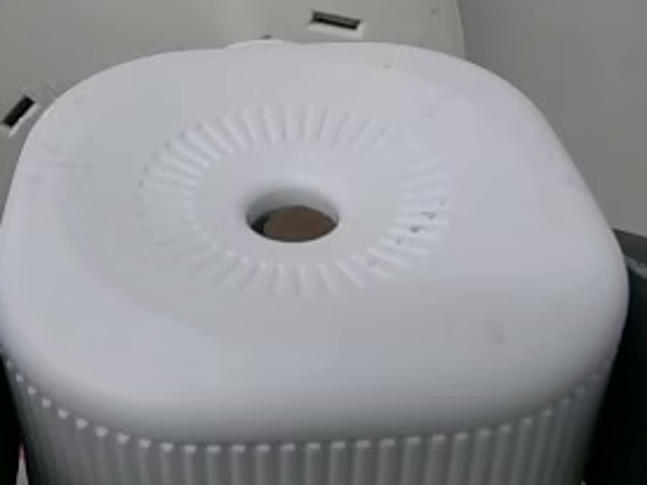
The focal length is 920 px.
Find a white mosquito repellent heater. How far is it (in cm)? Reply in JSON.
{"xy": [309, 283], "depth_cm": 7.5}
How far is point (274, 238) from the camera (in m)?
0.085
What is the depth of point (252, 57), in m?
0.104
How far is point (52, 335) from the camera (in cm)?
7.1
